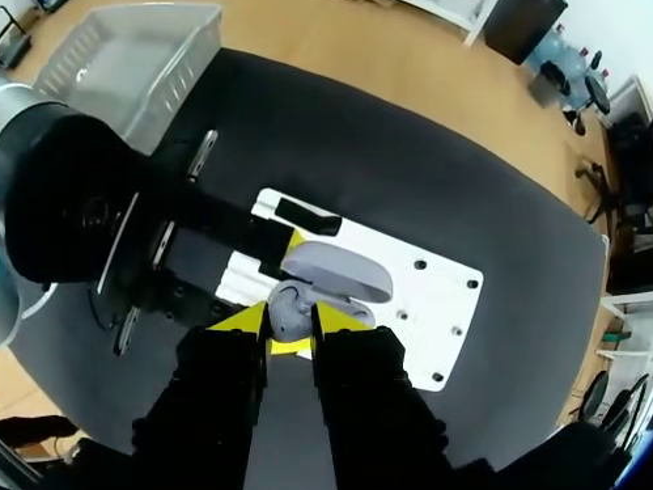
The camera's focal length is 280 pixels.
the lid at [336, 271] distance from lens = 11 centimetres
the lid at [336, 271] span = 5 centimetres
